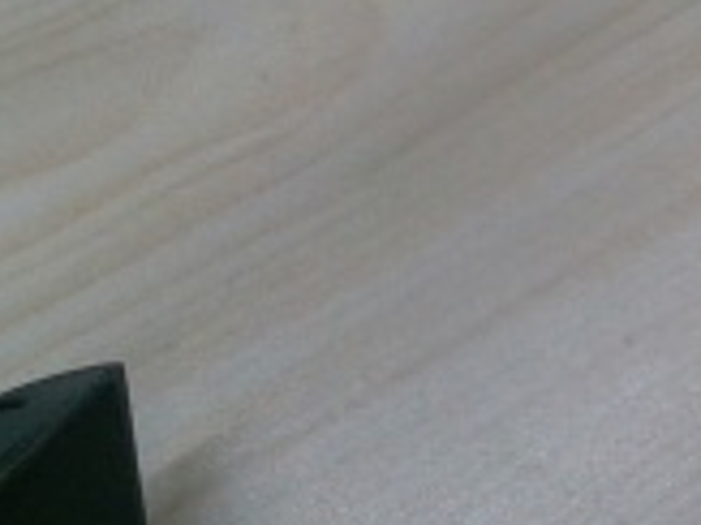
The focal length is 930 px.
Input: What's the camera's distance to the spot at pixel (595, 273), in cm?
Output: Around 10.9 centimetres
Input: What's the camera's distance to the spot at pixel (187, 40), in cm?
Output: Around 13.7 centimetres
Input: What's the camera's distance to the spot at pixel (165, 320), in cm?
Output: Around 11.4 centimetres
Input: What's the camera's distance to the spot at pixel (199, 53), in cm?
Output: Around 13.5 centimetres
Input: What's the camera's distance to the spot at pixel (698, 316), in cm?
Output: Around 10.4 centimetres
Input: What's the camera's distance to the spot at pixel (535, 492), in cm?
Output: Around 9.7 centimetres
